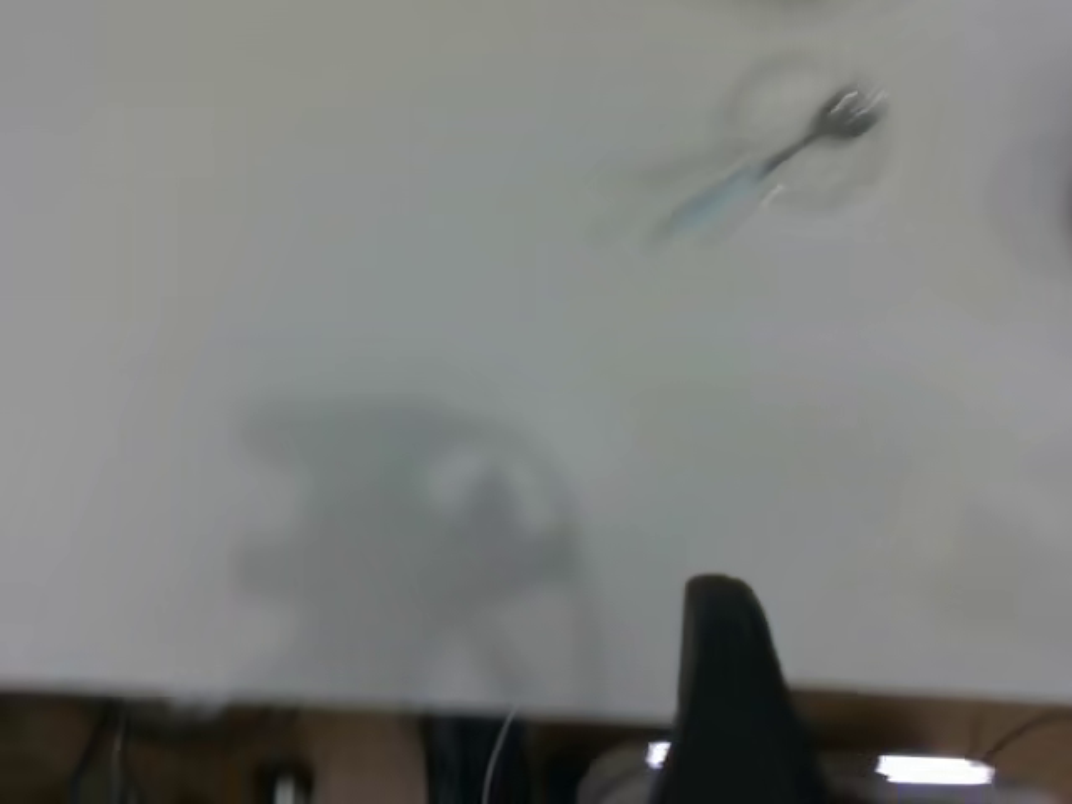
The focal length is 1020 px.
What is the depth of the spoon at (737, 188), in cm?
56.4
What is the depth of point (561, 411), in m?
0.539
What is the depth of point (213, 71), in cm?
53.0
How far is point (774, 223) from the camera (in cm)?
55.4
